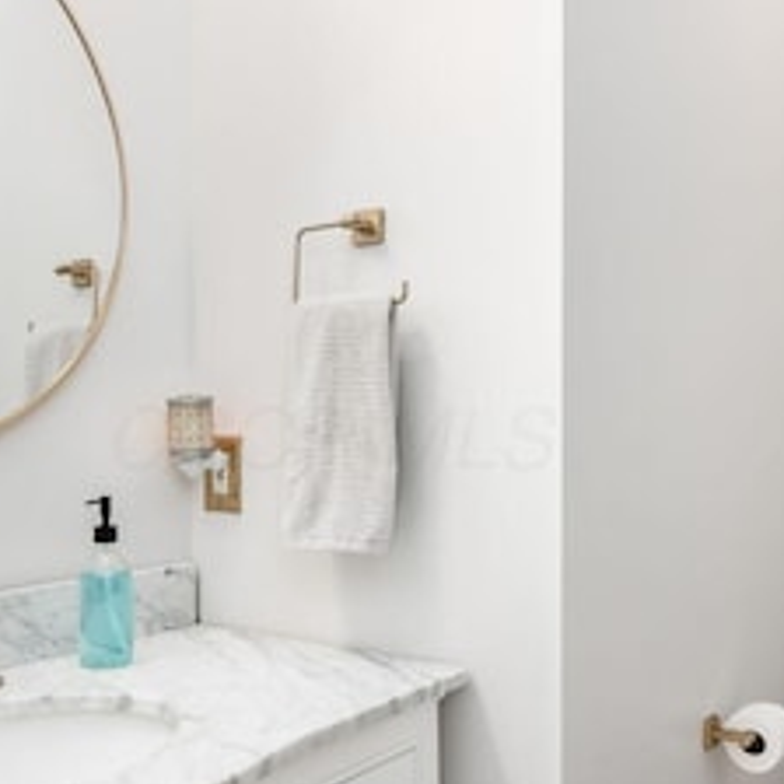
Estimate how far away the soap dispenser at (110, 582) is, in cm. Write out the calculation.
Edges: (106, 495), (106, 670)
Actual size ~ 24.5 cm
Apparent size = 670 - 495 = 175 px
Focal length ~ 930 px
Depth = focal length * actual size / apparent size = 930 * 24.5 / 175 = 130.2 cm
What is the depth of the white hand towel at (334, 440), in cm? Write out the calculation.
Edges: (341, 295), (341, 554)
Actual size ~ 36.5 cm
Apparent size = 554 - 295 = 259 px
Depth = focal length * actual size / apparent size = 930 * 36.5 / 259 = 131.1 cm
